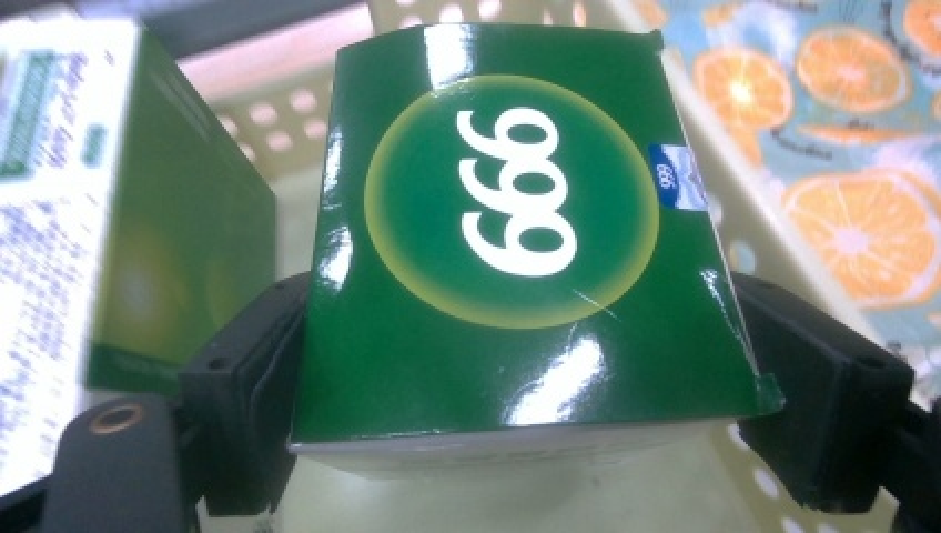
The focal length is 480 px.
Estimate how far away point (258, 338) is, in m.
0.07
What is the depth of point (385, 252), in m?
0.08
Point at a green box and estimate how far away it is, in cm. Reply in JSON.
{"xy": [527, 332], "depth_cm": 7.3}
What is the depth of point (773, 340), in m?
0.07
